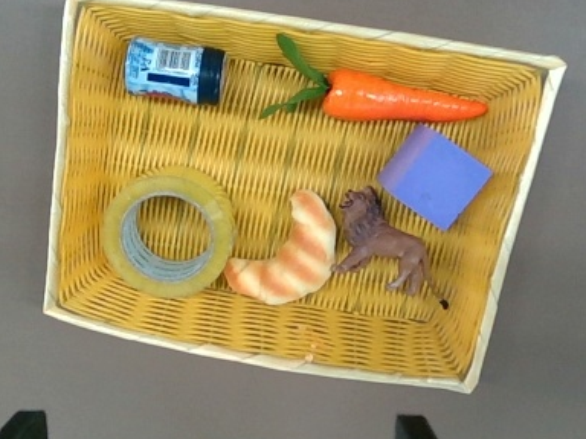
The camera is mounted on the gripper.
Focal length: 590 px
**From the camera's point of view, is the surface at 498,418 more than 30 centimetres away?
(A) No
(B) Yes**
(B) Yes

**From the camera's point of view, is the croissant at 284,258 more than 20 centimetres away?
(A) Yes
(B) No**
(A) Yes

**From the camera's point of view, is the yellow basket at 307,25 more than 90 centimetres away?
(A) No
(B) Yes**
(A) No

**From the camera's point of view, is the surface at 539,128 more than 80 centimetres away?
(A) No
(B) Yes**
(A) No

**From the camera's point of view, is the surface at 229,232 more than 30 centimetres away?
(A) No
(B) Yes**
(B) Yes

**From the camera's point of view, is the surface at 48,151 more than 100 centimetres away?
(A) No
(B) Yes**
(A) No

